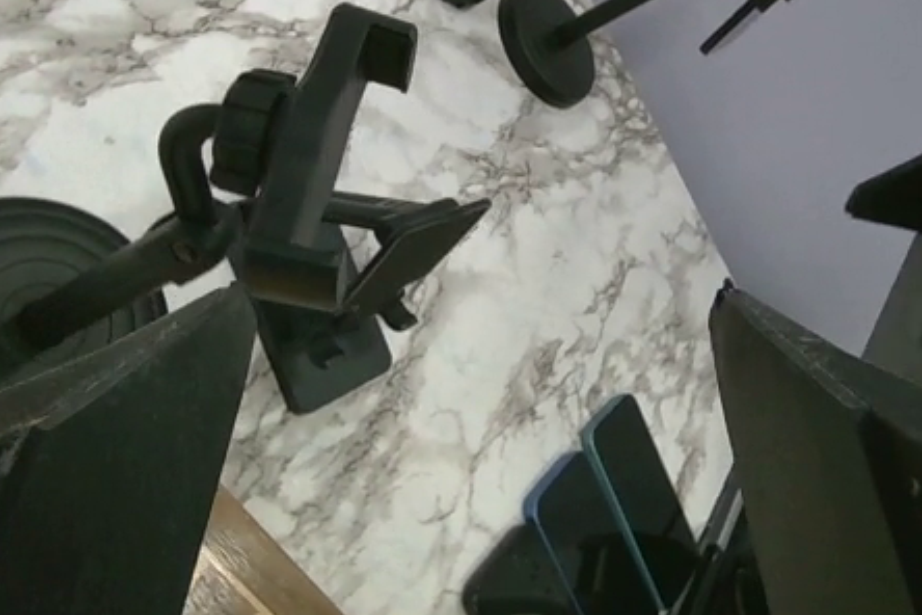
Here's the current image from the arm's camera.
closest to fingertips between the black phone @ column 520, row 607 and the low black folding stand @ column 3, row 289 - The low black folding stand.
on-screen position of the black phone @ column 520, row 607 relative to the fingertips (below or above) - Below.
